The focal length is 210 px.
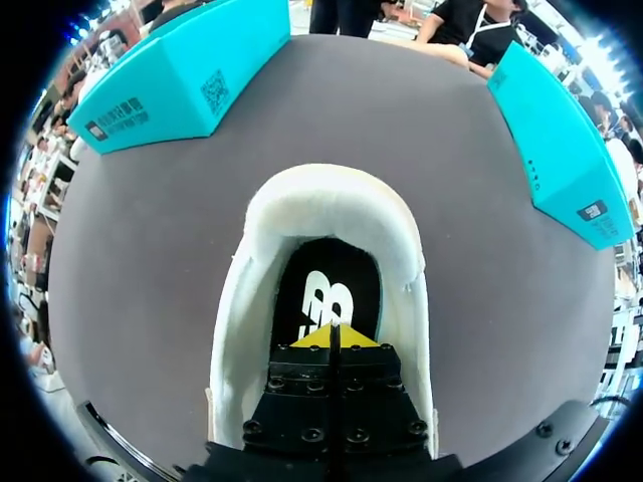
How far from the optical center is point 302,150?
0.184m

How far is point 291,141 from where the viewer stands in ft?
0.610

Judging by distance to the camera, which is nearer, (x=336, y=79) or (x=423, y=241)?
(x=423, y=241)

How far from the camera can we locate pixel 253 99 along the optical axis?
202mm

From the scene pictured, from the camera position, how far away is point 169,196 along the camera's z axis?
0.169m

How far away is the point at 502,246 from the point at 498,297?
5.3 cm

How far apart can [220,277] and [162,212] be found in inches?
4.24

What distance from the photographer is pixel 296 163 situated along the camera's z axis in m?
0.180

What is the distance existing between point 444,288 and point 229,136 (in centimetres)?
26.1

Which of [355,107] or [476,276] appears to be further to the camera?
[355,107]

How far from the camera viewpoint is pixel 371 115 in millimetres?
199

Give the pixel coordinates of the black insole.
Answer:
(327, 287)

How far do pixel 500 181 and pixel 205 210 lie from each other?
12.72 inches

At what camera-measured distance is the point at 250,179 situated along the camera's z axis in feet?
0.573

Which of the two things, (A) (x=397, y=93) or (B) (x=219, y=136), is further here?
(A) (x=397, y=93)

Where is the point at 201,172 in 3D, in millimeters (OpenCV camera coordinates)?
(-138, -77, 176)

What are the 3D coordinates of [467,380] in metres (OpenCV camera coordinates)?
(0.122, 0.123, 0.139)

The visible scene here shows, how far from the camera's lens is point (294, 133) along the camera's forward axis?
189mm
